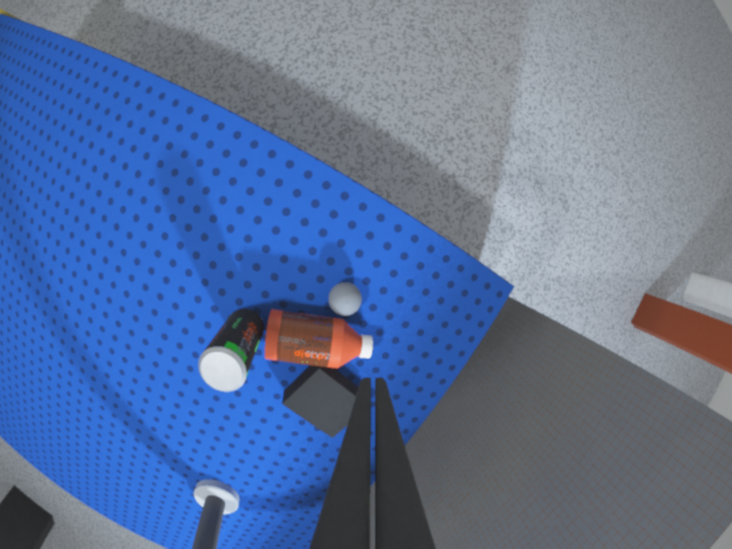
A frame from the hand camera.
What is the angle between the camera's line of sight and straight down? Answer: 15 degrees.
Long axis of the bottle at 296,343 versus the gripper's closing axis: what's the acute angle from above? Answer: 10 degrees.
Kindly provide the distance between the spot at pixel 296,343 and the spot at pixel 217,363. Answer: 10.4 cm.
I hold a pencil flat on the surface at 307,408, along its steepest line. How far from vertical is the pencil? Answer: 90 degrees.
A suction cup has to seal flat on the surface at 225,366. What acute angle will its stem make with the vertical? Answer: 0 degrees.
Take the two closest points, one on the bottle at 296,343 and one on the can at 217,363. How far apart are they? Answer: 1.0 cm.
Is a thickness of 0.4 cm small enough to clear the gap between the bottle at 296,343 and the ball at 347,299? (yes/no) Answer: Yes.
